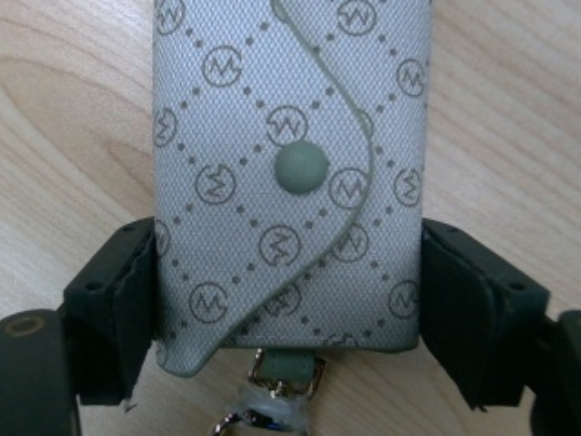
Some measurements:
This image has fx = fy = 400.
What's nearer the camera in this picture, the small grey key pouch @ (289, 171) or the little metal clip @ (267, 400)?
the small grey key pouch
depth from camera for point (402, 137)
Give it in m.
It's about 0.078 m away.
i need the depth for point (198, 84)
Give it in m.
0.072 m or so.
